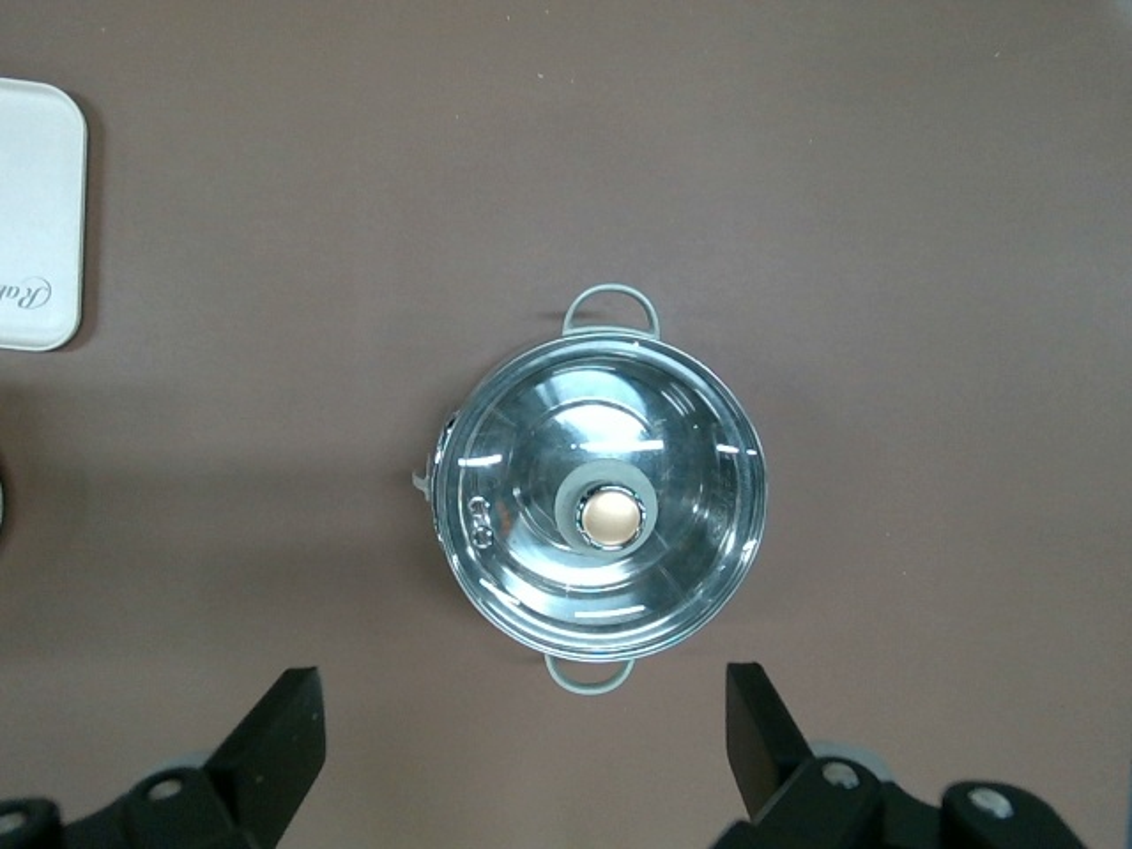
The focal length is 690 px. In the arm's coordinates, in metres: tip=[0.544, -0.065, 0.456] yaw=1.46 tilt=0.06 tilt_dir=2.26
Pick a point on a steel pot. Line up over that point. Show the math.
Steel pot: at (595, 478)
Going straight down, the gripper lands at: (532, 461)
Error right in the picture ≈ 0.043 m
Error up in the picture ≈ 0.004 m
Picture right, in the arm's axes = (cos(yaw), sin(yaw)) = (cos(1.46), sin(1.46)) = (0.111, 0.994)
Picture up, in the arm's axes = (-sin(yaw), cos(yaw)) = (-0.994, 0.111)
Move = error right × picture right + error up × picture up = 0.043 × (0.111, 0.994) + 0.004 × (-0.994, 0.111) = (0.001, 0.043) m
Goal = tip + move = (0.544, -0.065) + (0.001, 0.043) = (0.545, -0.022) m
Distance to move = √(0.001² + 0.043²) = 0.043 m
Lined up to begin with (within 0.02 m)? 0.043 ≥ 0.02, so no
